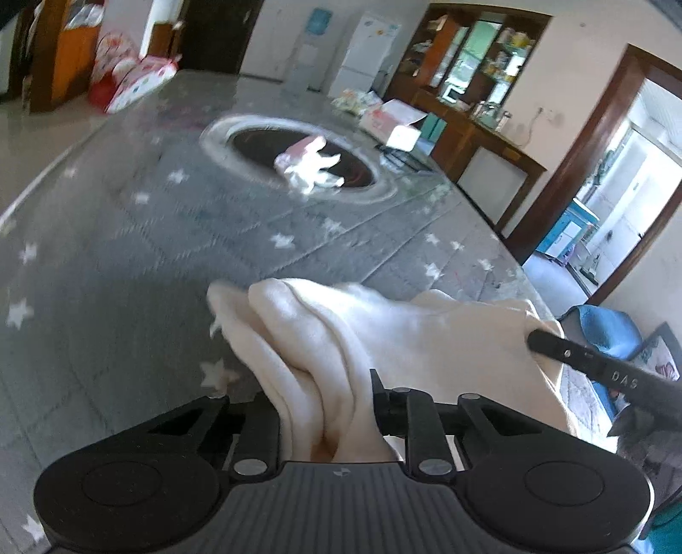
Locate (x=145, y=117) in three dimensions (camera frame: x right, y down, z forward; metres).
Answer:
(-0.316, -0.288, 0.374)

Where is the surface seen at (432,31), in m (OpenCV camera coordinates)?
(1.117, -3.315, 2.793)

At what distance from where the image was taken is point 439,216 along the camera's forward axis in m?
0.453

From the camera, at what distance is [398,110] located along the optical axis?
0.633 m

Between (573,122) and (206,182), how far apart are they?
227.6cm

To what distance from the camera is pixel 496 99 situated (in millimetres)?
2241

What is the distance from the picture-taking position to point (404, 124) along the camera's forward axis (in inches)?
23.73

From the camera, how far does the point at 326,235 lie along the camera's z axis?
304 millimetres

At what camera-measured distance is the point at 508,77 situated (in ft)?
6.706

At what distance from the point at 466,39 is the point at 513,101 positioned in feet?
5.401

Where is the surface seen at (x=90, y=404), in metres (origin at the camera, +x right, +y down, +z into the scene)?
(-0.136, 0.058, 0.123)

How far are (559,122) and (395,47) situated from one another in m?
2.649

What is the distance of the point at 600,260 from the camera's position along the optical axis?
112.04 inches

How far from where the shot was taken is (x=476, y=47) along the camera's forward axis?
2.589 metres

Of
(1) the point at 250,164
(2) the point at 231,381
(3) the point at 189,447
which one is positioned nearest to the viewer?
(3) the point at 189,447

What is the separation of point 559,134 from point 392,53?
8.874ft

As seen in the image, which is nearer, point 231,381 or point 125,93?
point 231,381

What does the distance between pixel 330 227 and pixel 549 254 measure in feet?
10.010

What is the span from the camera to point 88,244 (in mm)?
189

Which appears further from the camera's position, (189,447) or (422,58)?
(422,58)

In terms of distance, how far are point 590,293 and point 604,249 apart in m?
0.714

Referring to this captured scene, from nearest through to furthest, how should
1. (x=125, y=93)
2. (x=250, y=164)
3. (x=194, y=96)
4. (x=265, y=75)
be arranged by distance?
(x=250, y=164) < (x=194, y=96) < (x=125, y=93) < (x=265, y=75)

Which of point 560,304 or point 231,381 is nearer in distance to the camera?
point 231,381
